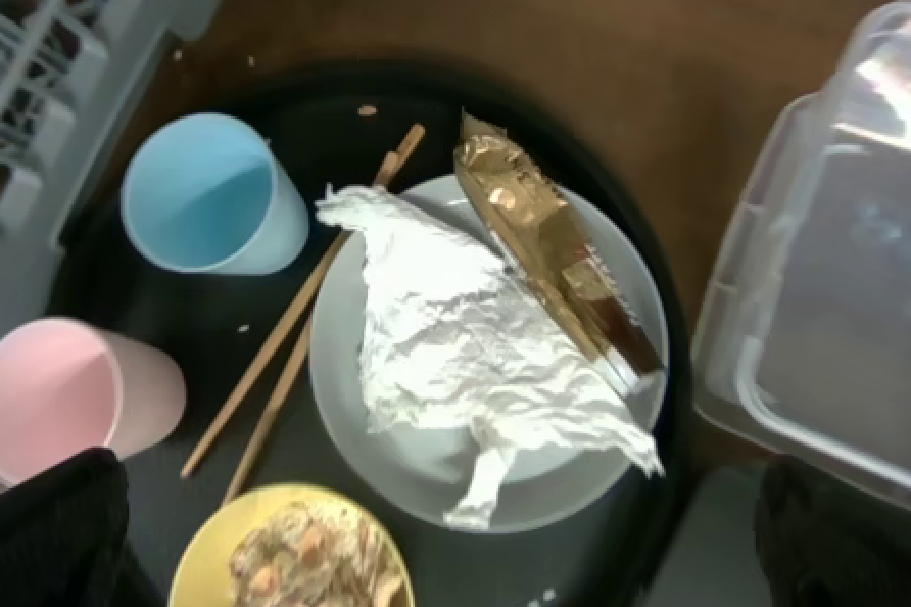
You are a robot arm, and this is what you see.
Q1. With zero at the image's left edge, would a horizontal ruler reading at the blue cup at <213, 211> exceed one at the chopstick at <395, 156>?
A) yes
B) no
A1. B

Q2. If the two objects switched spots, which would shift left in the camera's view, the blue cup at <213, 211> or the chopstick at <395, 156>?
A) the chopstick
B) the blue cup
A2. A

